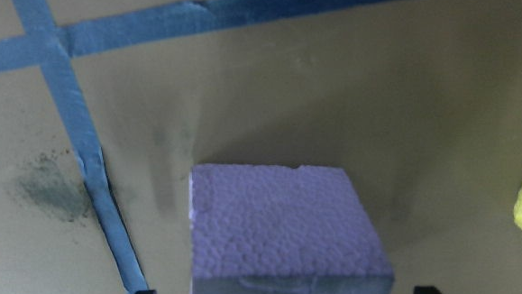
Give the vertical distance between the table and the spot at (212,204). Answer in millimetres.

Relative to the table, the height of the spot at (212,204) is 26 mm.

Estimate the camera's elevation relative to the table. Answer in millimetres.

The camera is 138 mm above the table.

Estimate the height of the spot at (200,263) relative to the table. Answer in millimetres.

The spot at (200,263) is 52 mm above the table.

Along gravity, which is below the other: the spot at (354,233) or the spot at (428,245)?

The one that's lower is the spot at (428,245).

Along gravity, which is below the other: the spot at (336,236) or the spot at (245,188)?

Of the spot at (336,236) and the spot at (245,188), the spot at (245,188) is lower.

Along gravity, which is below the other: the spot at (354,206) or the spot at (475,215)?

Of the spot at (354,206) and the spot at (475,215), the spot at (475,215) is lower.

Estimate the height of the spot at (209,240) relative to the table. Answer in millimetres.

The spot at (209,240) is 44 mm above the table.

